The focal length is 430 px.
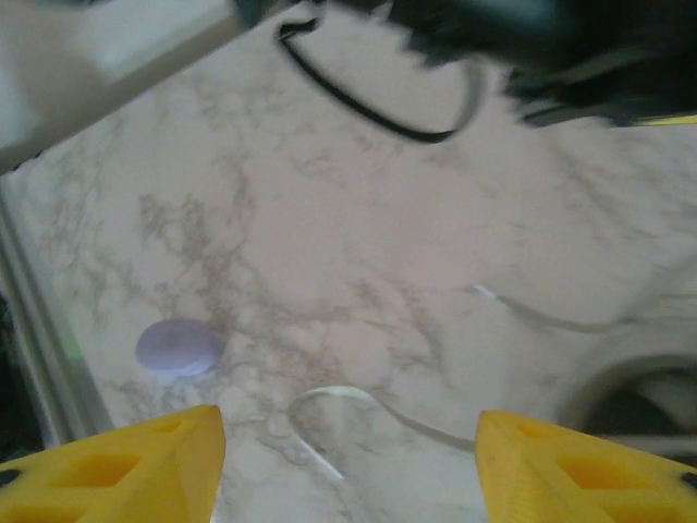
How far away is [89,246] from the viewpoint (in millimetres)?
419

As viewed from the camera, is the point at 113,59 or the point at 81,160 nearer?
the point at 81,160

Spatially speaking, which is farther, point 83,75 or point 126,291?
point 83,75

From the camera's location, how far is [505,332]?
30.9 centimetres

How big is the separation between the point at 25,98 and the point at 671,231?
27.48 inches

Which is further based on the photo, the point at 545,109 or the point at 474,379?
the point at 474,379

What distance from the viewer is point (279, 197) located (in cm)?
41.1

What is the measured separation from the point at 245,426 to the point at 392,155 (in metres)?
0.274

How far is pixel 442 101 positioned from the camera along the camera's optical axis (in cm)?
44.2

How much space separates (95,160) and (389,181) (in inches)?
13.40

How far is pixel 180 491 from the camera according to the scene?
7.3cm

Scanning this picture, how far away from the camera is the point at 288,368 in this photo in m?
0.322

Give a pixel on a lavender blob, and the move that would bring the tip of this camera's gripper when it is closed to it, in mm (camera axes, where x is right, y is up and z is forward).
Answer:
[176,347], offset (-128, -25, 224)

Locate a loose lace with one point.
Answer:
(344, 391)

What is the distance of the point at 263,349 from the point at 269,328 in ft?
0.057

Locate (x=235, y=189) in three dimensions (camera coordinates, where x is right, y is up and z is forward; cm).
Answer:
(-11.2, 7.6, 42.6)

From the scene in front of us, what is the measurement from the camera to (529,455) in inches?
2.74

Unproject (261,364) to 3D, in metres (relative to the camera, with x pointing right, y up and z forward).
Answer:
(-0.066, -0.076, 0.327)

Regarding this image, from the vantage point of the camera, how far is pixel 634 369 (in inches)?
8.18
